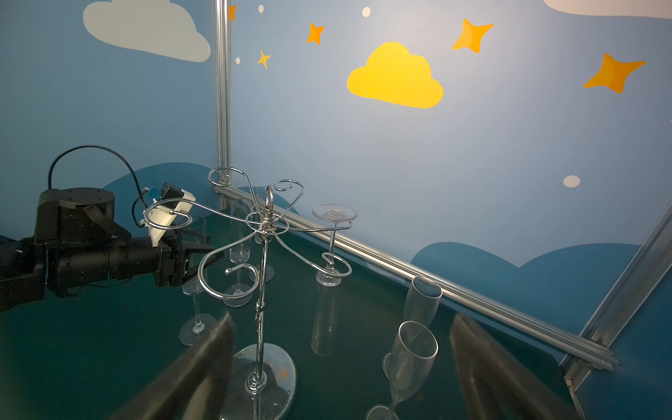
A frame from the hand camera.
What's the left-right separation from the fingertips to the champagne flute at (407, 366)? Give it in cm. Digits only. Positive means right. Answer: 9.6
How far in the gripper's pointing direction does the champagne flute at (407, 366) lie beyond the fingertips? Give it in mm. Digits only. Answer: 121
